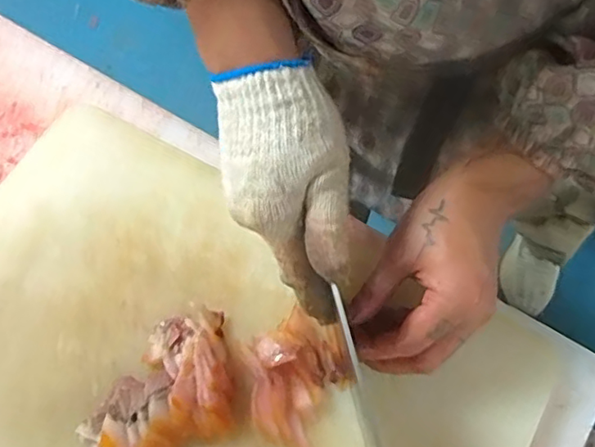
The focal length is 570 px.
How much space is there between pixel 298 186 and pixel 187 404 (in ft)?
0.56

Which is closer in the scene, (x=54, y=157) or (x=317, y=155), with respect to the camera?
(x=317, y=155)

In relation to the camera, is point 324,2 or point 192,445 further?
point 192,445

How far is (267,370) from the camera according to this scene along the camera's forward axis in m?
0.41

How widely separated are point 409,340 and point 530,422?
119 millimetres

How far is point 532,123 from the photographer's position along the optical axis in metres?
0.35

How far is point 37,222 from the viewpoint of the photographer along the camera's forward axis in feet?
1.56

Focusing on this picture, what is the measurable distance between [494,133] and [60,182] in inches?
13.66

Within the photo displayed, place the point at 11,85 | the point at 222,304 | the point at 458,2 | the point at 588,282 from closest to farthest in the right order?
1. the point at 458,2
2. the point at 222,304
3. the point at 11,85
4. the point at 588,282

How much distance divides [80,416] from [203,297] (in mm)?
120

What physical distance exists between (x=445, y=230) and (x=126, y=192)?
0.27 m

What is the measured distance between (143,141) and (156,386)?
210 mm

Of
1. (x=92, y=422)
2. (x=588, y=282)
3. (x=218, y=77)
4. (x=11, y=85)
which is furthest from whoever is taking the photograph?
(x=588, y=282)

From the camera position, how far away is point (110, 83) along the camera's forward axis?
1.793 ft

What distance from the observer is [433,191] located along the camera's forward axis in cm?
38.5

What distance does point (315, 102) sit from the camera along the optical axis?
33.7 centimetres

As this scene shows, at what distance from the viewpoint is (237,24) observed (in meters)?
0.33

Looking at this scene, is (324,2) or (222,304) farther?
(222,304)

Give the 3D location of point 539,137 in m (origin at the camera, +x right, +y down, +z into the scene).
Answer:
(0.149, -0.052, 0.351)

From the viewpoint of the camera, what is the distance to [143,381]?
1.323ft

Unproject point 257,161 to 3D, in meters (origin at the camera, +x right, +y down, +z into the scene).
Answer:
(-0.023, -0.036, 0.337)

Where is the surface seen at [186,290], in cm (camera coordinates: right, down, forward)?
(-8.6, 5.2, 44.8)

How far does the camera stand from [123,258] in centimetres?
45.9
